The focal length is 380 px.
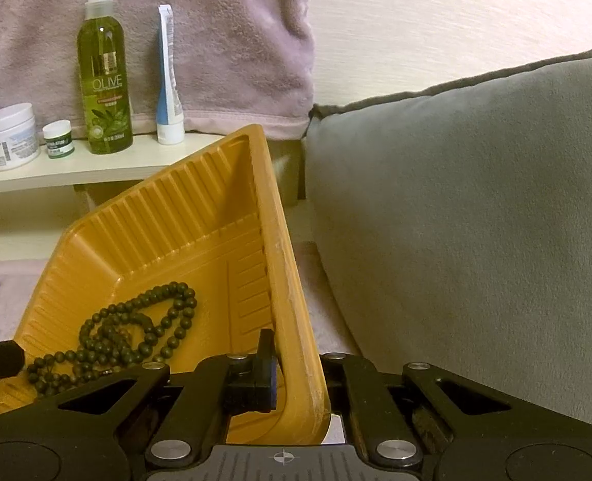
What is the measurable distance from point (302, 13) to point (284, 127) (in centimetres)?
12.3

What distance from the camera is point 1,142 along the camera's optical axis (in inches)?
11.67

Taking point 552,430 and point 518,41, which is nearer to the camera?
point 552,430

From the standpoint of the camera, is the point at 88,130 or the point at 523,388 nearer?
the point at 523,388

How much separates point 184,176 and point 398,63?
29.0 cm

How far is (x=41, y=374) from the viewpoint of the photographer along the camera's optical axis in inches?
7.59

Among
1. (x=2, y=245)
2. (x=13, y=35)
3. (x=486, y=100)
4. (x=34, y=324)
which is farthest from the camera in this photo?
(x=2, y=245)

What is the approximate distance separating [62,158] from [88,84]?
0.276 feet

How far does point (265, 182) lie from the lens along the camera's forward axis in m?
0.193

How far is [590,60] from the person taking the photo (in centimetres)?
15.8

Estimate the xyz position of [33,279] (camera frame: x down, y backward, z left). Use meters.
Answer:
(0.039, -0.323, 0.265)

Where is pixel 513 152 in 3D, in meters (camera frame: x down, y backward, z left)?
(-0.048, -0.182, -0.118)

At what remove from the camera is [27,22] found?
0.277m

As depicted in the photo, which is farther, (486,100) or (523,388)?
(486,100)

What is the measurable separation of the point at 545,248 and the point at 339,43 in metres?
0.334

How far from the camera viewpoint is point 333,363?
3.79 inches

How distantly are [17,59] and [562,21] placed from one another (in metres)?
0.693

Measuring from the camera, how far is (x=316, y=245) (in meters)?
0.353

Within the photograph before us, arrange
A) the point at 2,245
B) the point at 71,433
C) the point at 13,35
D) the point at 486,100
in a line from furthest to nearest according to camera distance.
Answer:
the point at 2,245 > the point at 13,35 > the point at 486,100 > the point at 71,433

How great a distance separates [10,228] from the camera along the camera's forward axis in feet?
1.322

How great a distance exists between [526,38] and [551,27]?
0.174ft

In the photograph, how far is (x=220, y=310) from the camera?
237 millimetres

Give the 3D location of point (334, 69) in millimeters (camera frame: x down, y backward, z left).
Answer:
(-198, -415, -45)
